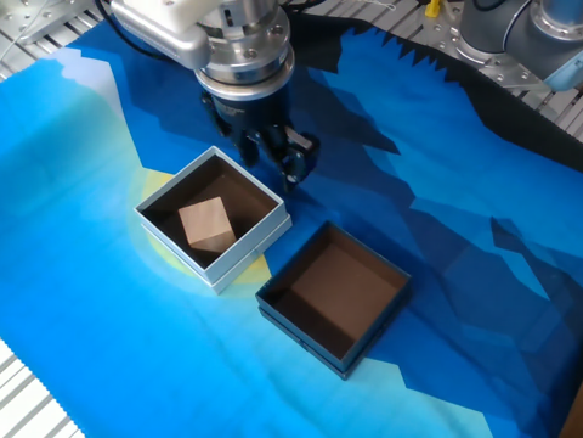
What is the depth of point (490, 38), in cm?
95.0
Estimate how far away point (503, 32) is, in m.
0.913
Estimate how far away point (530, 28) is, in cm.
86.8
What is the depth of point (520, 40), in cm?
89.6
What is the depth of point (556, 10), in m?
0.798
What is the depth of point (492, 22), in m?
0.921
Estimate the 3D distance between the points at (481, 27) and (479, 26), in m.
0.005
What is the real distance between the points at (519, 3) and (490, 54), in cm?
11.4
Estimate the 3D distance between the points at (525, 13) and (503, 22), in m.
0.037
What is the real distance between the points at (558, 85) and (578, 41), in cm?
8.0
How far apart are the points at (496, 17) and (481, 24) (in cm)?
3.5
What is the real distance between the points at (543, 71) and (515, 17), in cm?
9.6
